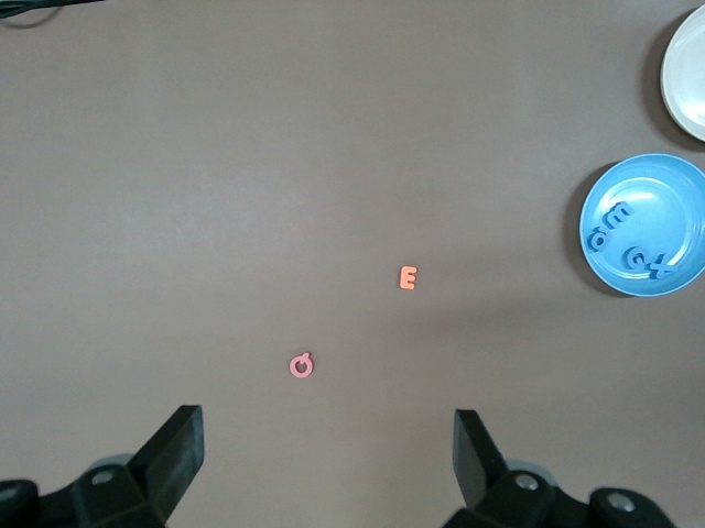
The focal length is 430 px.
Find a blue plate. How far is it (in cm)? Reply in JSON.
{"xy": [642, 219], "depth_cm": 60.4}
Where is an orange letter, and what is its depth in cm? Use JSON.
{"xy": [408, 279], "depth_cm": 61.2}
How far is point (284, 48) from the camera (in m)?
0.591
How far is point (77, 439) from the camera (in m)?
0.639
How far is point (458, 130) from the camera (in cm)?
60.0
